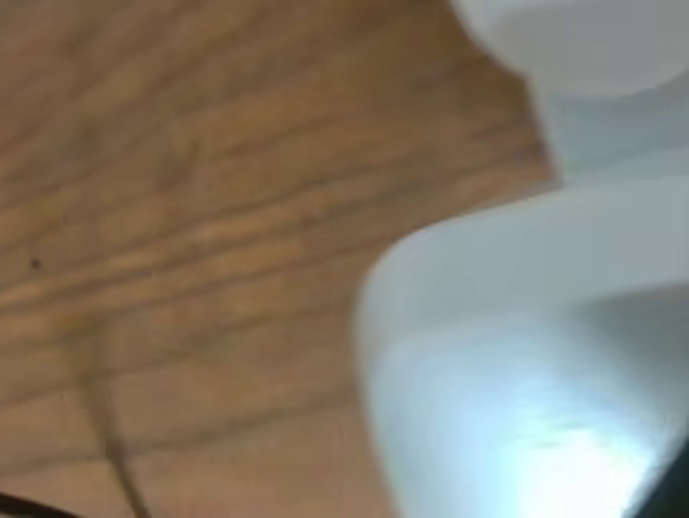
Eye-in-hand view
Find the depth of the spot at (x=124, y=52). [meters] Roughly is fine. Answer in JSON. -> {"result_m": 0.17}
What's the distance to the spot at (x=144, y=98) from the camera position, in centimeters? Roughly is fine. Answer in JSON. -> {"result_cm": 17}
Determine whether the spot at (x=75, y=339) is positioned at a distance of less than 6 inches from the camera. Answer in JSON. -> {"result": false}
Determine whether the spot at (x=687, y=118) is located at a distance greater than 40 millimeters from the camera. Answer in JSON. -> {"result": true}
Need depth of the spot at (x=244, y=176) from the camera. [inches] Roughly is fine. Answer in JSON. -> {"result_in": 6}
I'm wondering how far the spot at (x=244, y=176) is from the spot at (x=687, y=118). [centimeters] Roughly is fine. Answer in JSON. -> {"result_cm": 9}
